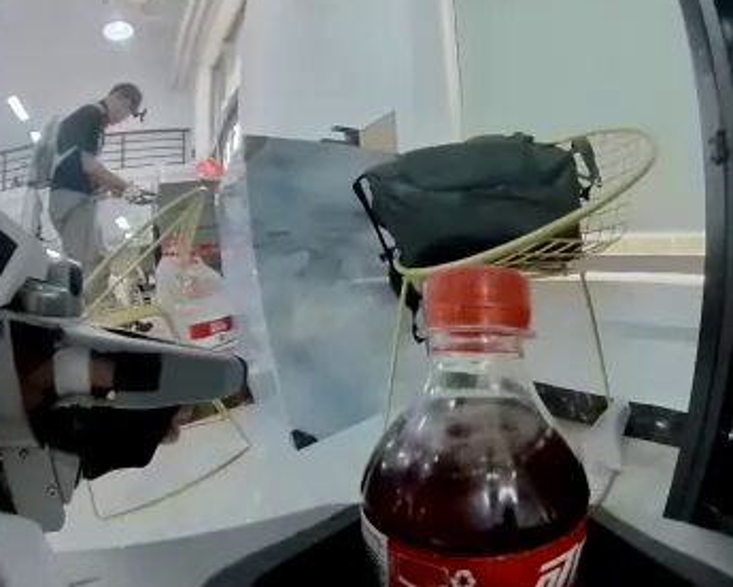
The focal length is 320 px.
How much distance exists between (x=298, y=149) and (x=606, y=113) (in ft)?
2.711

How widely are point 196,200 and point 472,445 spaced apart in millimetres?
1034

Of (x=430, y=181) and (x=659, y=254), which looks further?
(x=659, y=254)

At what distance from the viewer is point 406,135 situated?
42.87 inches

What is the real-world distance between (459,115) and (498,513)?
1332mm

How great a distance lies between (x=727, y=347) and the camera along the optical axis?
15.1 centimetres

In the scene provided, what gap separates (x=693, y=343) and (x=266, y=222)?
100.3 cm

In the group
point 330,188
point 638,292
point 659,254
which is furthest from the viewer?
point 330,188

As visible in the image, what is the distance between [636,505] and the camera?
343mm

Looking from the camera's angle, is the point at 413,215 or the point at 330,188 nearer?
the point at 413,215

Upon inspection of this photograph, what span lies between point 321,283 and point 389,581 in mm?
852

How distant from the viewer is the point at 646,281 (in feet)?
1.597

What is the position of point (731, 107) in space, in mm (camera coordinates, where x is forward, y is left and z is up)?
(137, -266, 174)

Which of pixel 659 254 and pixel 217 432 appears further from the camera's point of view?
pixel 217 432

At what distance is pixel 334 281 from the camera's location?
914 millimetres

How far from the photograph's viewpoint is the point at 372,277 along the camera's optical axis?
97.4 cm

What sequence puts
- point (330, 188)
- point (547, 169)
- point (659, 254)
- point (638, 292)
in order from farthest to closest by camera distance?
1. point (330, 188)
2. point (659, 254)
3. point (638, 292)
4. point (547, 169)

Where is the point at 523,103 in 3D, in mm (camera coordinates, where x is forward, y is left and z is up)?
(903, -454, 639)

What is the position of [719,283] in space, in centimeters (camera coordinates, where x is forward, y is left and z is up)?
(16.1, -28.0, 2.3)

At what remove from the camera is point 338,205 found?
916 millimetres

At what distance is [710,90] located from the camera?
0.498 ft

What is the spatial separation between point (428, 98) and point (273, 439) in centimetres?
122.0

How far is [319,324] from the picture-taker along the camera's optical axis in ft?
2.925
